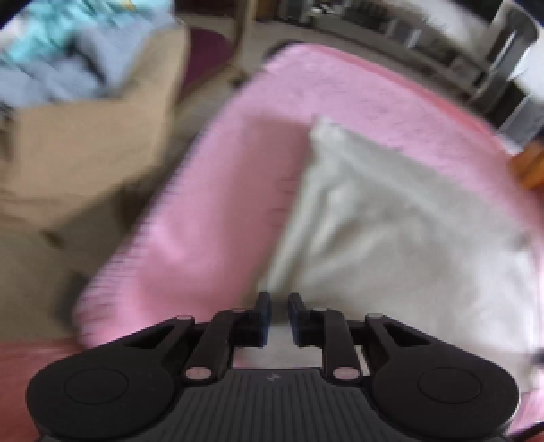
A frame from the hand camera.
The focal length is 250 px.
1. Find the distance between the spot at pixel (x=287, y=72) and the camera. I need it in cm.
approximately 34.0 centimeters
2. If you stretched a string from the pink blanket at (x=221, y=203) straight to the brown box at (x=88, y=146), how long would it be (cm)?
approximately 12.0 centimeters
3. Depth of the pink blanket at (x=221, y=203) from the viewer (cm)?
approximately 21.0 centimeters
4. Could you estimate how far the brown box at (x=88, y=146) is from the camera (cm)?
approximately 13.6 centimeters
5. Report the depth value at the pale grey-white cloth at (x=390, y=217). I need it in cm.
approximately 22.1 centimeters
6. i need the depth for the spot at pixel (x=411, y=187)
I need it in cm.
approximately 24.8 centimeters
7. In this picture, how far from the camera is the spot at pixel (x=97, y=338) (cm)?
approximately 13.5 centimeters
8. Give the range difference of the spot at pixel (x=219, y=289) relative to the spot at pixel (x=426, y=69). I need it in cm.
approximately -140.2 centimeters
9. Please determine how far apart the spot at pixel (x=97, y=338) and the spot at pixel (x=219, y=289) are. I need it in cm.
approximately 10.0 centimeters
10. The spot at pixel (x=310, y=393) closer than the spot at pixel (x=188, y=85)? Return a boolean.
true
